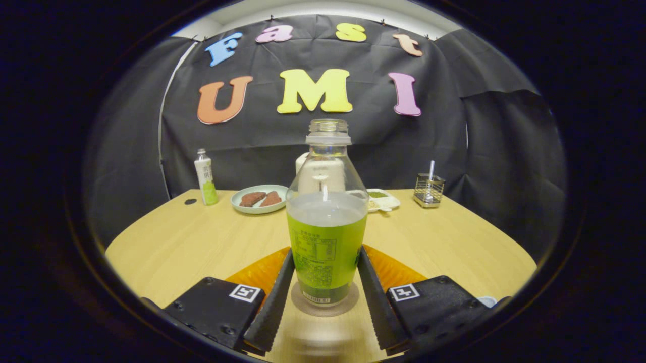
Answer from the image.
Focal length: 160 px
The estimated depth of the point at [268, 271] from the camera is 9 cm.
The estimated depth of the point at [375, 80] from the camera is 60 cm.
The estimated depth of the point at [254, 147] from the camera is 64 cm.
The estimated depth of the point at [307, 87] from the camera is 61 cm.
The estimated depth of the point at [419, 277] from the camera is 8 cm.
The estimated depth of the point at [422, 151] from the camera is 70 cm.
